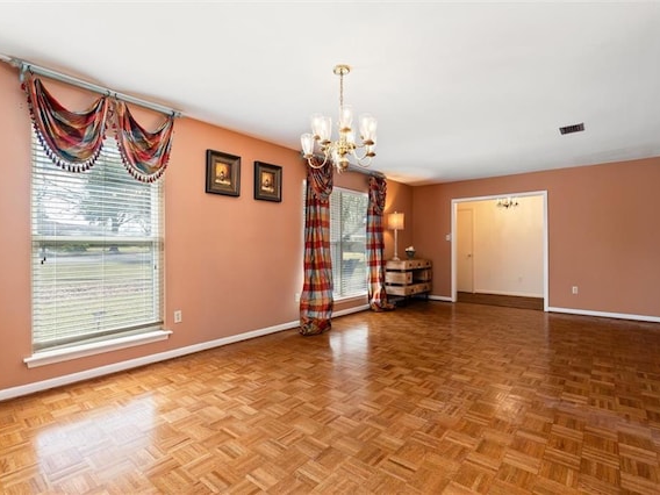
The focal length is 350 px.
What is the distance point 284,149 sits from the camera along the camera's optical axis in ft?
14.7

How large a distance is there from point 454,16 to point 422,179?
4732 mm

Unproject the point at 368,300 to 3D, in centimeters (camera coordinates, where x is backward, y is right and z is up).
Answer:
(-597, 65, -89)

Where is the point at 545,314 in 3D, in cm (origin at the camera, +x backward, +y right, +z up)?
(-562, 337, -105)

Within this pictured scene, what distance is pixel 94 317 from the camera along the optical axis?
289cm

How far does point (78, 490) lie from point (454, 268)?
6378mm

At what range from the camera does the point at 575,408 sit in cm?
240

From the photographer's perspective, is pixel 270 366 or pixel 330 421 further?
pixel 270 366

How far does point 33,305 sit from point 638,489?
12.3 ft

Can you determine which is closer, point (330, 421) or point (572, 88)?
point (330, 421)

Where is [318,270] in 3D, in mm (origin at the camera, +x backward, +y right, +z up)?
(-4584, -147, -294)

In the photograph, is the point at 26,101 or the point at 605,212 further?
the point at 605,212

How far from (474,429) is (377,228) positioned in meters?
4.12

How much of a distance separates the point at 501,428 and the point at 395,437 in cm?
66

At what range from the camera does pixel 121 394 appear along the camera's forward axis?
255 centimetres

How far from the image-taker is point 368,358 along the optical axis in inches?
134

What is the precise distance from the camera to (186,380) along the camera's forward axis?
9.26 feet

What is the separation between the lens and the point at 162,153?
3.17 meters

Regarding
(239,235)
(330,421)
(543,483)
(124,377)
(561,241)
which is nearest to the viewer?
(543,483)

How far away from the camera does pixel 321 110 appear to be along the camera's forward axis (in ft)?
10.9

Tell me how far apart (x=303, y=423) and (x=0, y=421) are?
1.87 m

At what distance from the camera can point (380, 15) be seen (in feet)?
6.42

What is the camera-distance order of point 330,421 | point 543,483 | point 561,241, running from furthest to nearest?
1. point 561,241
2. point 330,421
3. point 543,483
